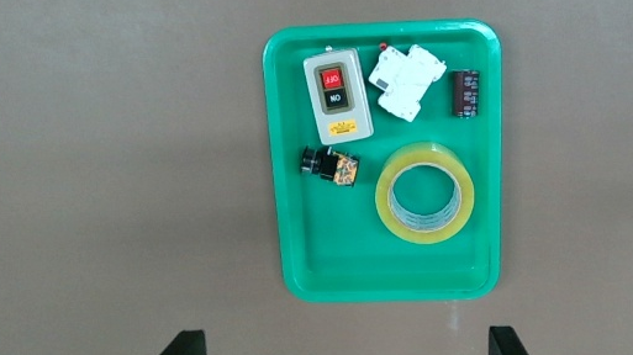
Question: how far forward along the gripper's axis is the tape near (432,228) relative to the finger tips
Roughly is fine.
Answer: 38 centimetres

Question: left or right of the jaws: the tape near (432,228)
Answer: Right

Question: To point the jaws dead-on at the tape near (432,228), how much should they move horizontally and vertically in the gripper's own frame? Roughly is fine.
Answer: Right 7 centimetres / down 5 centimetres

